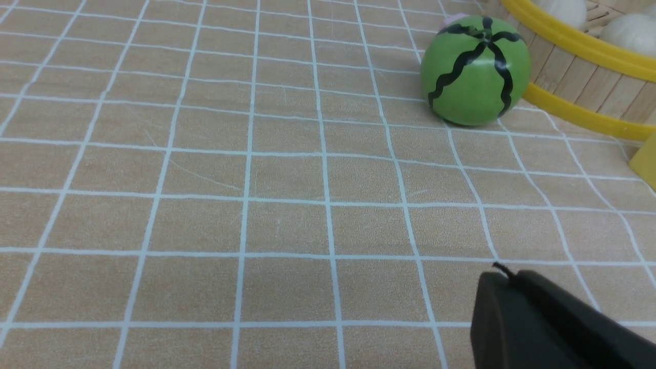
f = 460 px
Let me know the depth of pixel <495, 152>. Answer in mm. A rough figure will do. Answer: 335
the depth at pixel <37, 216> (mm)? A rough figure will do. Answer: 237
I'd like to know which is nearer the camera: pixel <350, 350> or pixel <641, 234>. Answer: pixel <350, 350>
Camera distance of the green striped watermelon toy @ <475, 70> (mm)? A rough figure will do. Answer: 301
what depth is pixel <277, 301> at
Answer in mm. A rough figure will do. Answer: 225
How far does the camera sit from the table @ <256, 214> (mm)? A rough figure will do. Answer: 259
